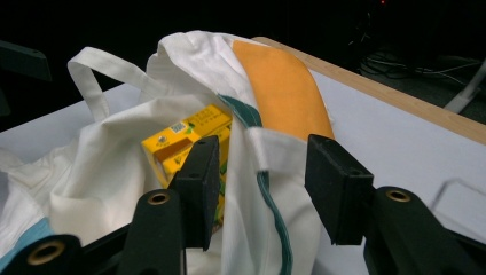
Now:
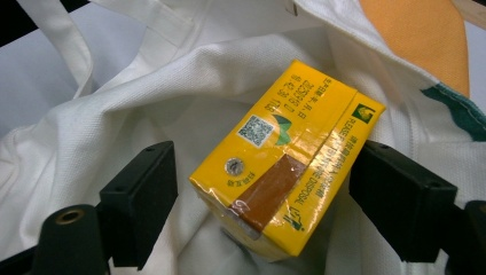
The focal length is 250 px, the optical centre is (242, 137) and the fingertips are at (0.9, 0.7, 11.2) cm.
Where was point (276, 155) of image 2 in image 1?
[183, 137]
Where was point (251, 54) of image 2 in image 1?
[187, 101]
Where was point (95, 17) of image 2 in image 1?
[118, 94]
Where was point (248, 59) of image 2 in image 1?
[185, 103]
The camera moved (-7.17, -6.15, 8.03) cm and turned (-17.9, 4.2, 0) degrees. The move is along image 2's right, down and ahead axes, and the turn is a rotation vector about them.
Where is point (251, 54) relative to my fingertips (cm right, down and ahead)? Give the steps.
In image 1: (187, 101)
Lens distortion: small
Corrected for the turn = (187, 101) rotated by (17.9, -4.2, 0) degrees = (160, 13)
Parallax in x = 160 - 251 = -91 px
Pixels from centre = 160 - 242 = -82 px
Depth = (focal length × move right - pixels from centre × move ahead) / parallax = (250 × (-7.17) - (-82) × 8.03) / (-91) = (-1792.5 - (-658.46)) / (-91) = -1134.04 / (-91) = 12.5 cm
Right of the camera = (x - centre x) × depth / focal length = (251 - 242) × 12.5 / 250 = 0.5 cm
Down from the camera = (y - centre y) × depth / focal length = (54 - 137) × 12.5 / 250 = -4.2 cm
Offset = (right, down, depth) - fingertips = (0.5, -4.2, 12.5) - (0.9, 0.7, 11.2) = (-0.4, -4.9, 1.3) cm
Between the fingers? no
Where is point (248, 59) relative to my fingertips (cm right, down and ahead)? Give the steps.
In image 1: (185, 103)
Lens distortion: small
Corrected for the turn = (185, 103) rotated by (17.9, -4.2, 0) degrees = (158, 15)
Parallax in x = 158 - 248 = -90 px
Pixels from centre = 158 - 242 = -84 px
Depth = (focal length × move right - pixels from centre × move ahead) / parallax = (250 × (-7.17) - (-84) × 8.03) / (-90) = (-1792.5 - (-674.52)) / (-90) = -1117.98 / (-90) = 12.4 cm
Right of the camera = (x - centre x) × depth / focal length = (248 - 242) × 12.4 / 250 = 0.3 cm
Down from the camera = (y - centre y) × depth / focal length = (59 - 137) × 12.4 / 250 = -3.9 cm
Offset = (right, down, depth) - fingertips = (0.3, -3.9, 12.4) - (0.9, 0.7, 11.2) = (-0.6, -4.6, 1.2) cm
Between the fingers? no
